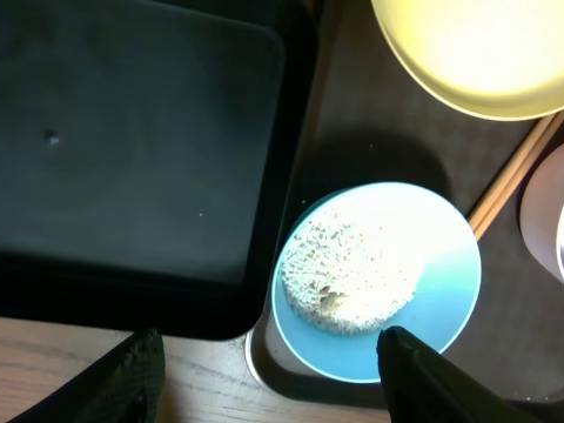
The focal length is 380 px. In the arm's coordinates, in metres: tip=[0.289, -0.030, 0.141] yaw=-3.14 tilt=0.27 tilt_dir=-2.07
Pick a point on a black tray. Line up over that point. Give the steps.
Black tray: at (96, 116)
Going straight down, the gripper lands at: (236, 213)
Error right in the image ≈ -0.080 m
Error up in the image ≈ 0.058 m
Image right, in the arm's axes = (cos(yaw), sin(yaw)) = (cos(-3.14), sin(-3.14)) = (-1.000, -0.002)
Image up, in the arm's axes = (-sin(yaw), cos(yaw)) = (0.002, -1.000)
Move = error right × image right + error up × image up = -0.080 × (-1.000, -0.002) + 0.058 × (0.002, -1.000) = (0.080, -0.058) m
Goal = tip + move = (0.289, -0.030) + (0.080, -0.058) = (0.369, -0.088) m
Distance to move = √(0.080² + (-0.058)²) = 0.099 m
Lined up to begin with (within 0.02 m)? 0.099 ≥ 0.02, so no
